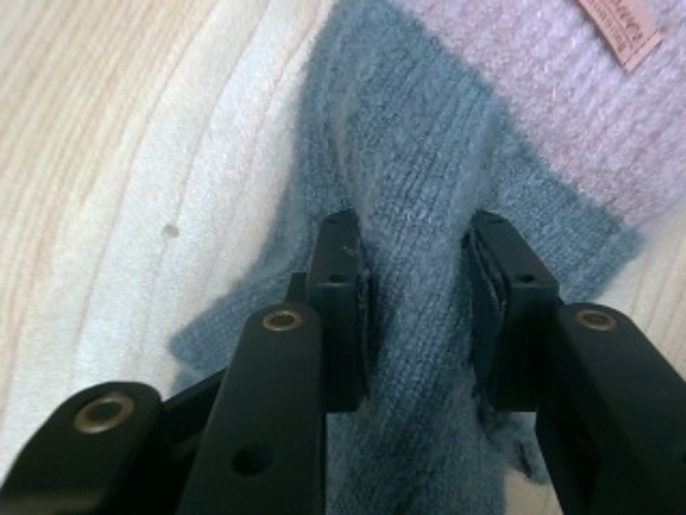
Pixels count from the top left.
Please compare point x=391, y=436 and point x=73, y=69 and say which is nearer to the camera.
point x=391, y=436

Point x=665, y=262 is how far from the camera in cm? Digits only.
11.6

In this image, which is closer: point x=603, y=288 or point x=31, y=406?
point x=603, y=288

